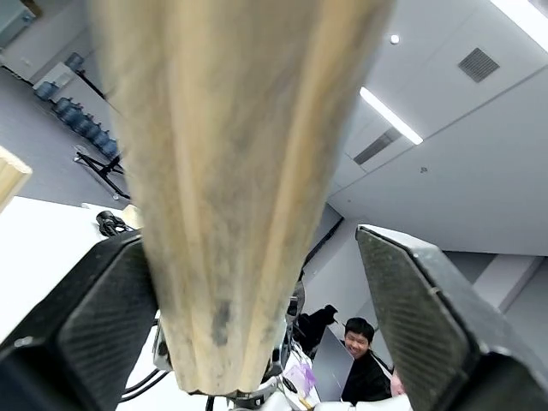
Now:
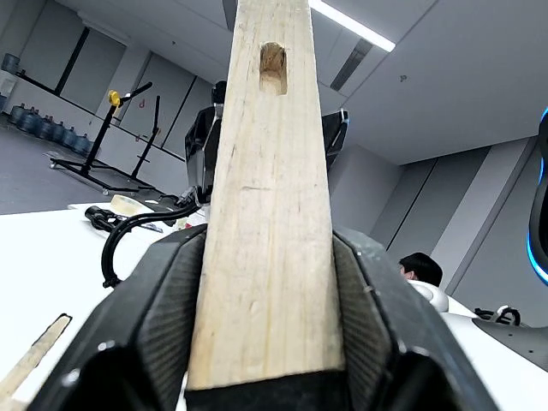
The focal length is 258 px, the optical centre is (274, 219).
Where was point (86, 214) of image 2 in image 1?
[98, 217]
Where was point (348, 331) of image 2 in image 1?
on the gripper
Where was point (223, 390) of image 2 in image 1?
moved
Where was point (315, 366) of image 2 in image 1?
out of view
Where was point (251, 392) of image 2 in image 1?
moved
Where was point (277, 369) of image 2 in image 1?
out of view
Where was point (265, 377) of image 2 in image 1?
out of view
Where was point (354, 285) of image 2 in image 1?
on the gripper
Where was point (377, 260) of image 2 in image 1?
on the gripper
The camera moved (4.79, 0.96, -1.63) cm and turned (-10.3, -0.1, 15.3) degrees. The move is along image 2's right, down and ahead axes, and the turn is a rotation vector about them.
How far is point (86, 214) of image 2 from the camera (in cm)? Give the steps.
Match in image 1: (98, 217)
Lens distortion: small
Without the rotation = (98, 217) rotated by (10.3, 0.1, -15.3) degrees = (98, 218)
Disparity in x = 98 − 86 = 12 px
Pixels from centre = 98 − 274 = -176 px
Depth = (focal length × move right − pixels from centre × move ahead) ÷ disparity = (258 × 4.79 − (-176) × (-1.63)) ÷ 12 = (1235.82 − 286.88) ÷ 12 = 948.94 ÷ 12 = 79.1 cm
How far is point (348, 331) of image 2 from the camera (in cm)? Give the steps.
Match in image 1: it moves with the camera, so can't triangulate
Estimated depth ≈ 6.8 cm
